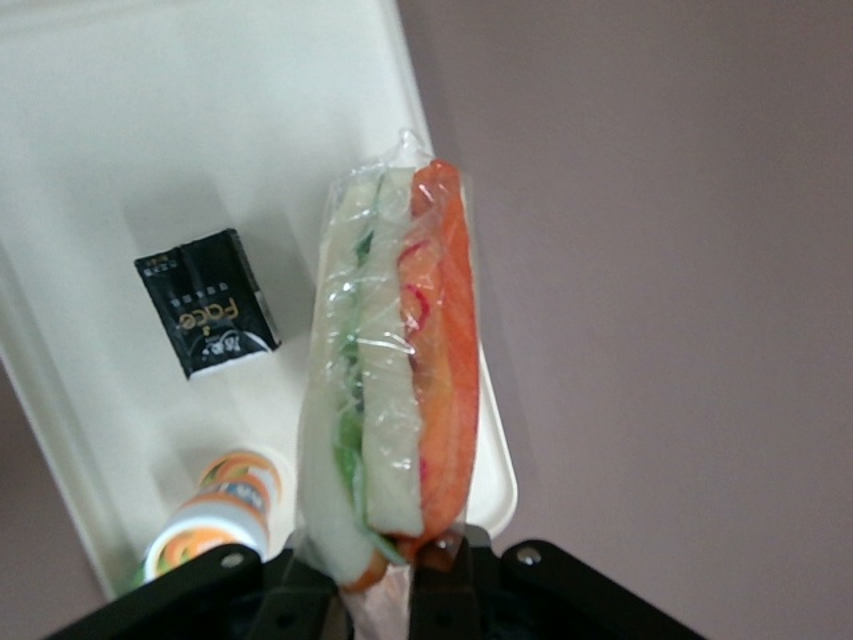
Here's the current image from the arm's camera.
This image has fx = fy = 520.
[request] where is the sandwich relative to the camera? answer as x, y, z in millimeters, using x right, y up, z backward.
[reply] (-7, -8, -103)
[request] How many millimeters is the black packet from the camera along each axis? The axes are x right, y up, z backward; give signed x, y, z.
[reply] (-122, 9, -277)
[request] Suppose the camera sits at the origin with axes x right, y up, z backward. Where, in millimeters, is the orange-lidded cup?
[reply] (-108, -93, -254)
